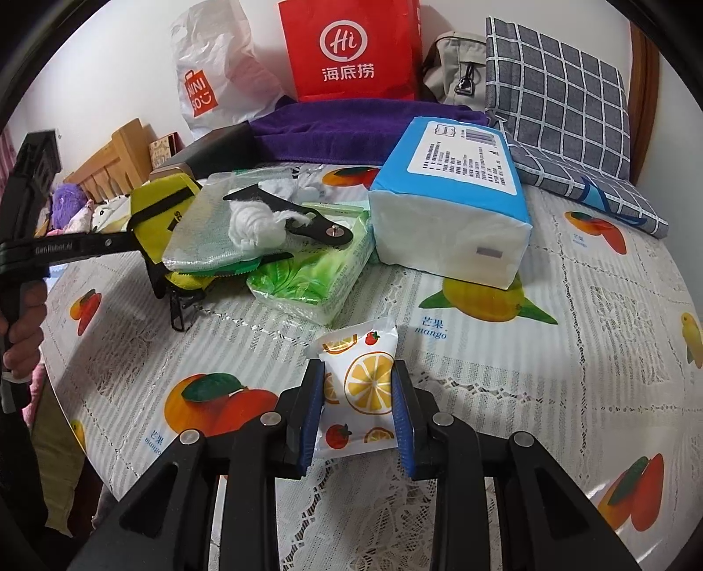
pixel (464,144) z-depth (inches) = 6.5
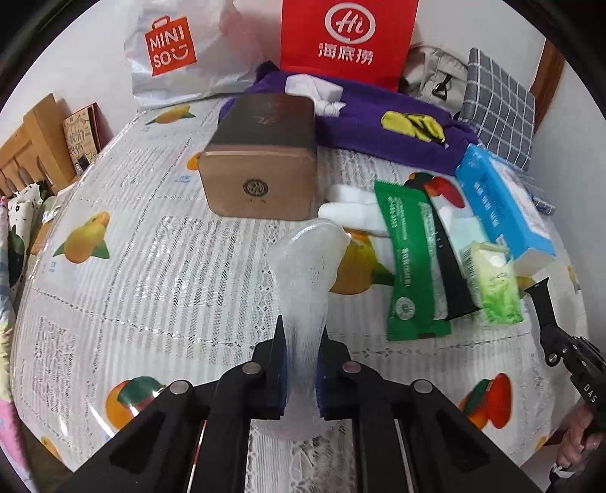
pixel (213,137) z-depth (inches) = 5.6
